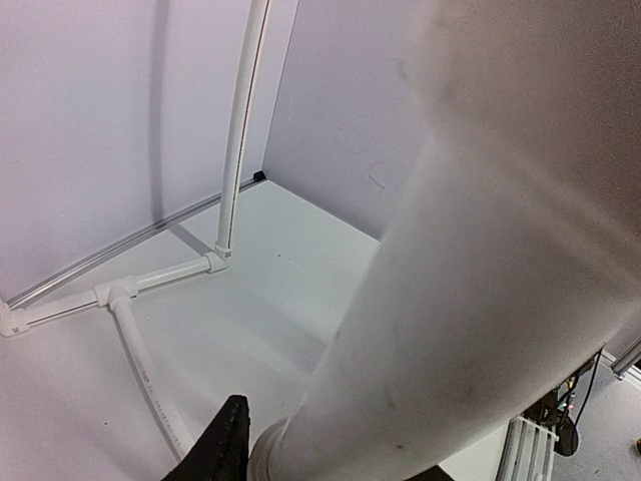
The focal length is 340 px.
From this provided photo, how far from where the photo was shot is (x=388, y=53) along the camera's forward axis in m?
0.611

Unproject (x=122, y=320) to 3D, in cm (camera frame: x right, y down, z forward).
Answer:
(-27.0, 12.2, 42.5)

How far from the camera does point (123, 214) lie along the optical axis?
21.96 inches

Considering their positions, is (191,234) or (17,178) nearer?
(17,178)

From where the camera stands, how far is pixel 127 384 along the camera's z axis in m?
0.367

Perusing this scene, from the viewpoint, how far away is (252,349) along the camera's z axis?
0.465m

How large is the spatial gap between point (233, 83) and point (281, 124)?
0.203 m

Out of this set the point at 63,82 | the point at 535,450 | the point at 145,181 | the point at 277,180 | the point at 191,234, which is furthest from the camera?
the point at 277,180

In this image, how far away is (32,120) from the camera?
333 mm

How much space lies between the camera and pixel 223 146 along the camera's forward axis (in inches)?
27.87

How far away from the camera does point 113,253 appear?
1.776ft

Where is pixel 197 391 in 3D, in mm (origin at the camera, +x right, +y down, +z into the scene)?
(-146, 201, 390)

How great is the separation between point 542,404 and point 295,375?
0.427 meters

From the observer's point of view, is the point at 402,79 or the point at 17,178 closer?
the point at 17,178

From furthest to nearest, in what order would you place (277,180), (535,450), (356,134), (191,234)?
1. (277,180)
2. (356,134)
3. (191,234)
4. (535,450)

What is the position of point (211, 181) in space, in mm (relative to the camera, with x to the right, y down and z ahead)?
(-222, -116, 731)

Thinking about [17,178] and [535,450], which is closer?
[17,178]

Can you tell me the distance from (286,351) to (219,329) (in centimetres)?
10.4

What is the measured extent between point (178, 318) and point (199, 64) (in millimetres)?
431

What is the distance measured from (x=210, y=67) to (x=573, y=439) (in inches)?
37.12

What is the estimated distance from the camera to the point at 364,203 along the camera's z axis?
780mm

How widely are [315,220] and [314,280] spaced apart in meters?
0.189

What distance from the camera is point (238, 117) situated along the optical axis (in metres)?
0.381
